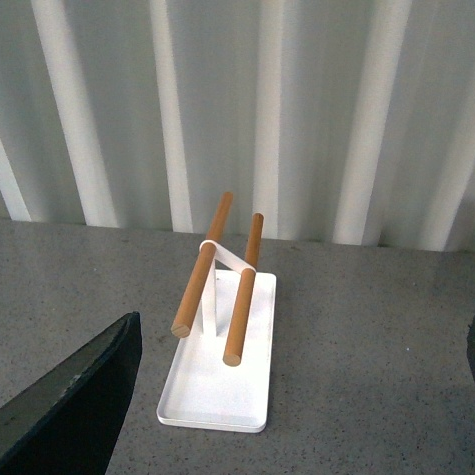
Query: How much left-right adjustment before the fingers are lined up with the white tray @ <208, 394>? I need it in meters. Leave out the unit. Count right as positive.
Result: -0.067
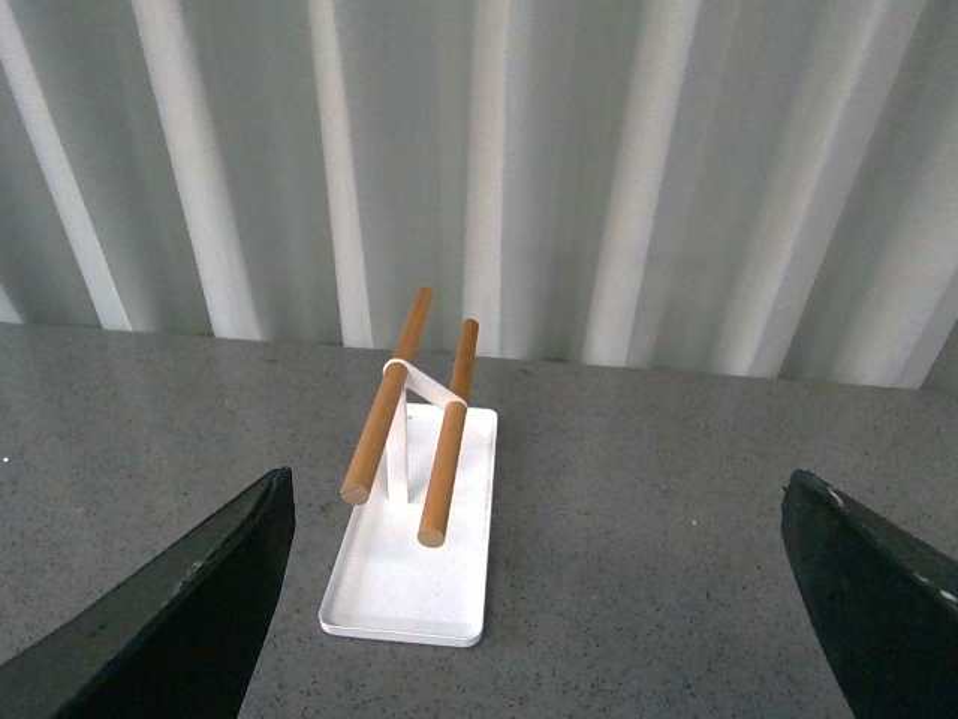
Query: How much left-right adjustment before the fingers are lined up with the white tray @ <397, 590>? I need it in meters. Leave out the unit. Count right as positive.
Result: -0.065
